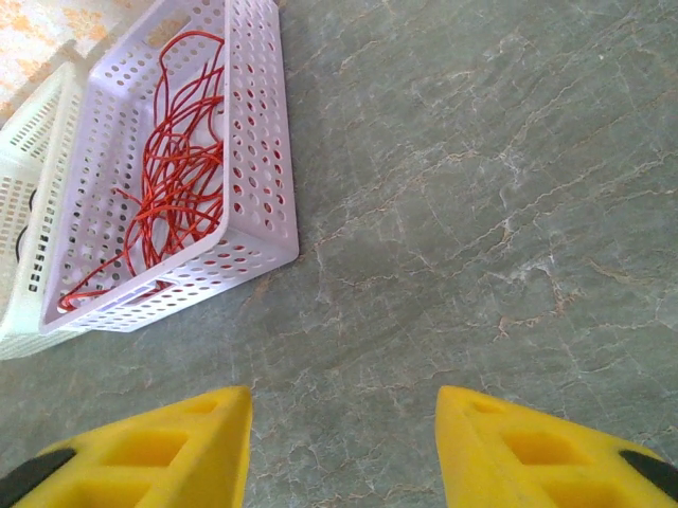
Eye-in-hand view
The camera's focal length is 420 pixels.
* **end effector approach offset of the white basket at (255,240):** 186 mm
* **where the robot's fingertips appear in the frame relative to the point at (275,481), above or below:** above
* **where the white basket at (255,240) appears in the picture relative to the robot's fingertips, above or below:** above
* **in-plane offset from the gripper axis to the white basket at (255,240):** 60 mm to the left, 44 mm down
